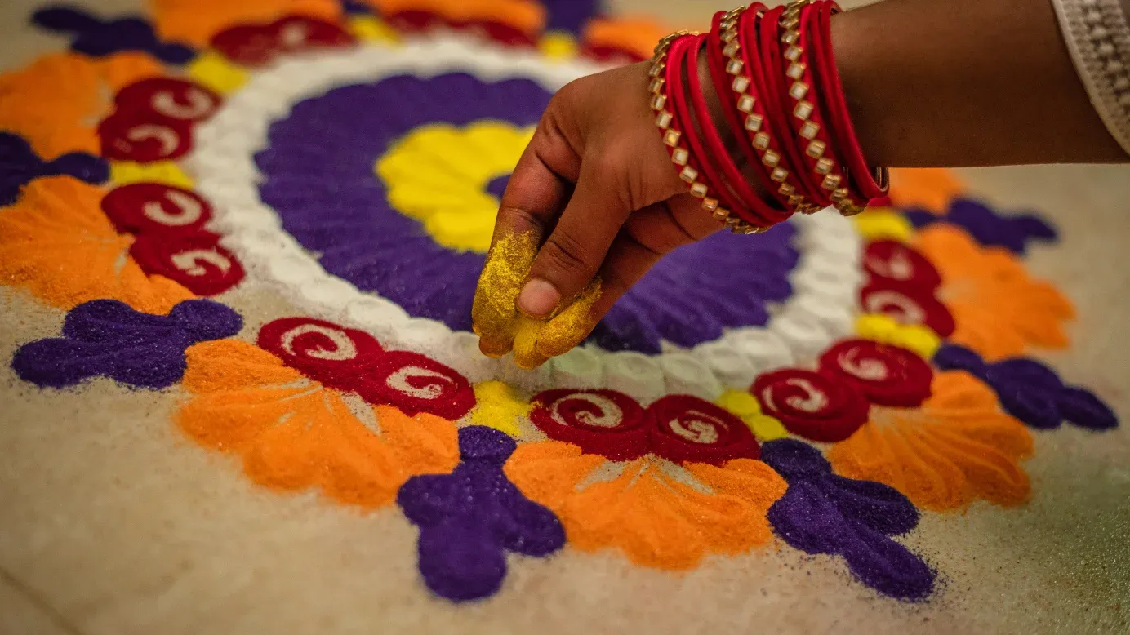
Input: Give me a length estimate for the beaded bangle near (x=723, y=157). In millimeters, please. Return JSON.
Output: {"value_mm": 62}
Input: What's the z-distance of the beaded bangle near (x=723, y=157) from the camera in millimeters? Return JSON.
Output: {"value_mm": 408}
